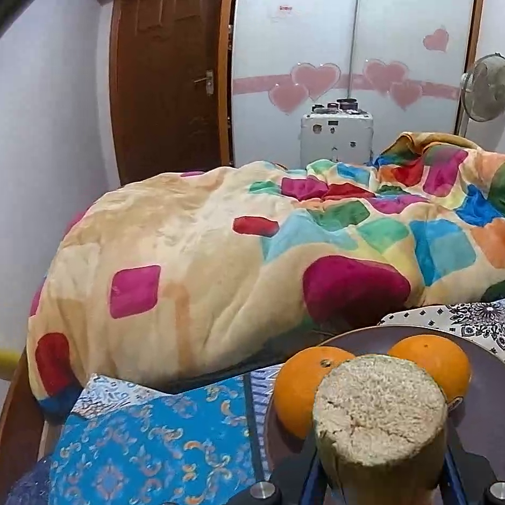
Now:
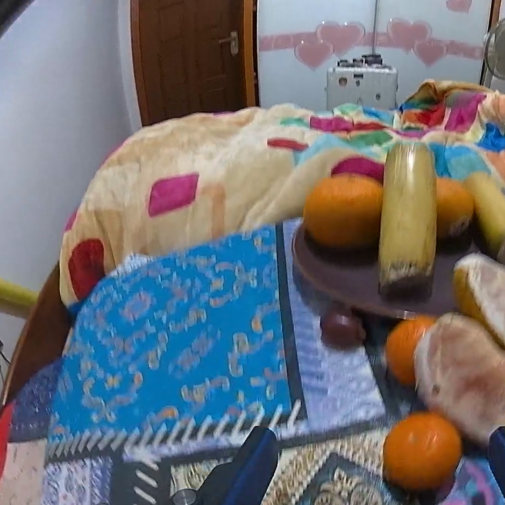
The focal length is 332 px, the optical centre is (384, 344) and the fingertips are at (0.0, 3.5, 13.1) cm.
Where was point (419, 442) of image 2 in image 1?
out of view
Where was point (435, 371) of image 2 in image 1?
out of view
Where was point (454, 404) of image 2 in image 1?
out of view
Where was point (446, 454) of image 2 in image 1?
out of view
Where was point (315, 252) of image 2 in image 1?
[290, 447]
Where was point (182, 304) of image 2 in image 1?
[156, 494]
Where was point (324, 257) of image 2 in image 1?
[301, 450]
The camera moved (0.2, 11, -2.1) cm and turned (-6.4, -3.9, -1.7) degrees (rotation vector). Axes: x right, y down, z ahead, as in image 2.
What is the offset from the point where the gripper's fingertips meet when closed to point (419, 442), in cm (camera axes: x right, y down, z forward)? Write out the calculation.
Match in image 1: out of view, so can't triangulate
Depth ~ 12.6 cm
Right of the camera ~ 1.4 cm
Down from the camera ~ 3.9 cm
Offset = (right, down, depth) - fingertips = (1.4, 3.9, 12.6) - (0.0, 3.5, 13.1) = (1.4, 0.4, -0.5) cm
Between the fingers? yes
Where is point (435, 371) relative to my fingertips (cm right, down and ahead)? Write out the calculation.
Match in image 1: out of view, so can't triangulate
Depth ~ 13.9 cm
Right of the camera = (x - centre x) * depth / focal length = (435 - 384) * 13.9 / 332 = 2.1 cm
Down from the camera = (y - centre y) * depth / focal length = (371 - 344) * 13.9 / 332 = 1.1 cm
Offset = (right, down, depth) - fingertips = (2.1, 1.1, 13.9) - (0.0, 3.5, 13.1) = (2.1, -2.4, 0.8) cm
Between the fingers? no
